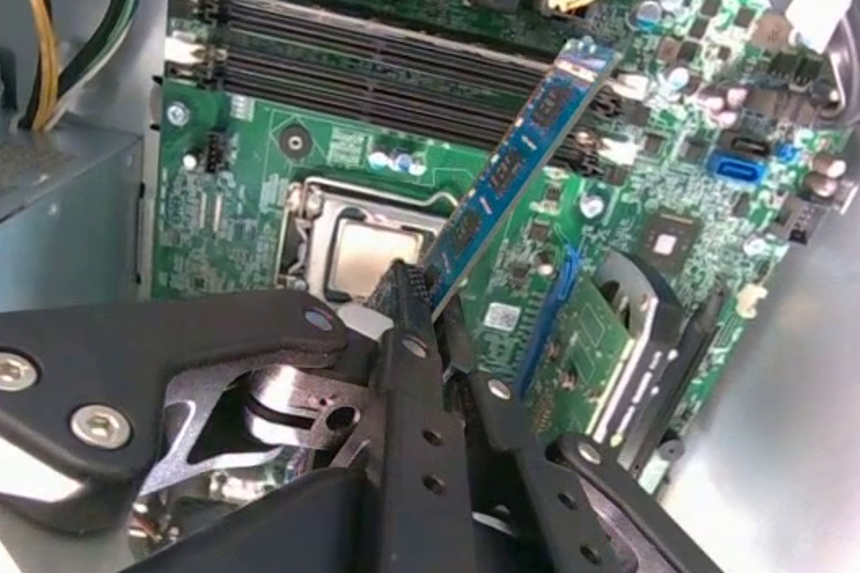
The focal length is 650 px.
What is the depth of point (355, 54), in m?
0.217
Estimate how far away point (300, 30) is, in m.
0.212
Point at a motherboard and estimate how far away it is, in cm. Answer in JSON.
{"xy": [341, 98], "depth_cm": 22.5}
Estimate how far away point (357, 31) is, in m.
0.212
